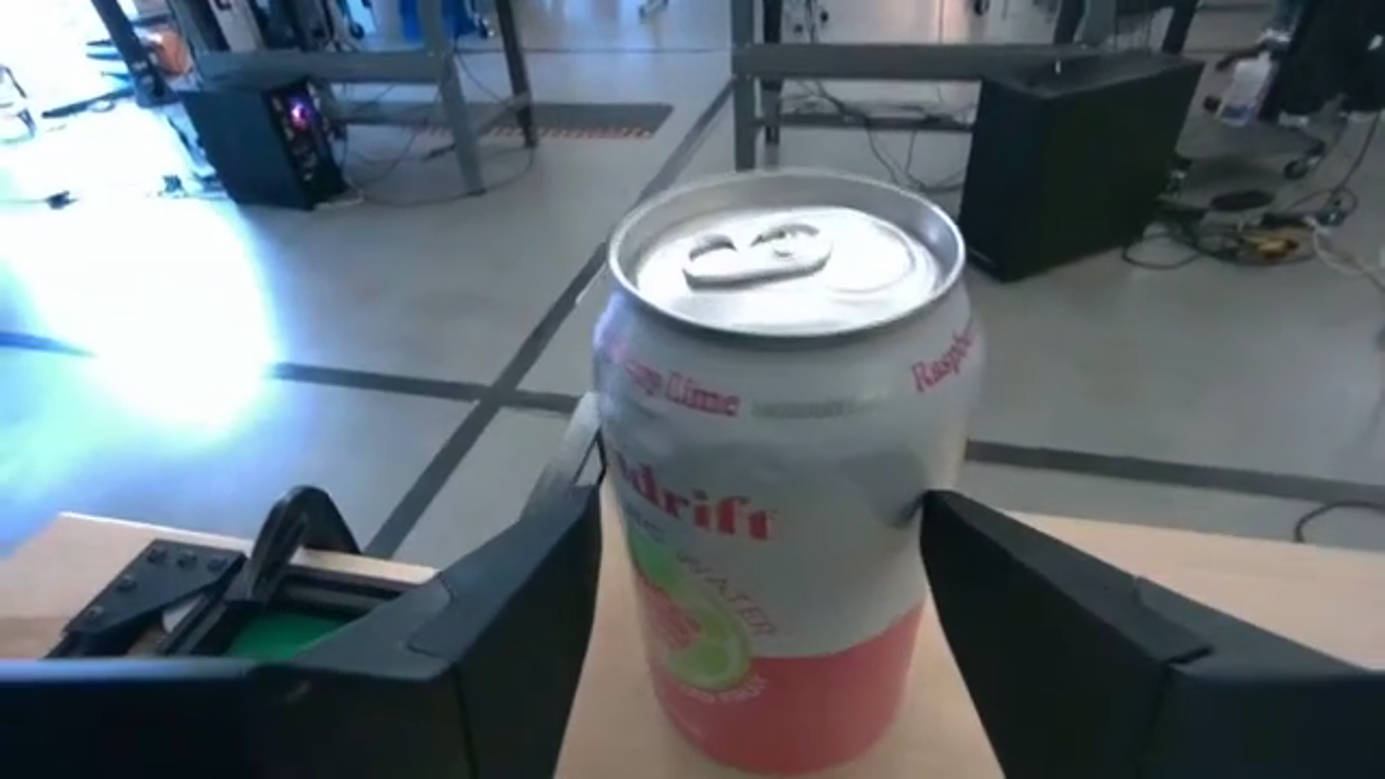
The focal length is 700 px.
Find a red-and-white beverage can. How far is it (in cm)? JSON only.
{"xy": [790, 336], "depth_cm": 9.8}
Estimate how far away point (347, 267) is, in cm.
253.4
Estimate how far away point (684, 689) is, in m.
0.15
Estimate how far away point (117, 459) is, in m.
1.77
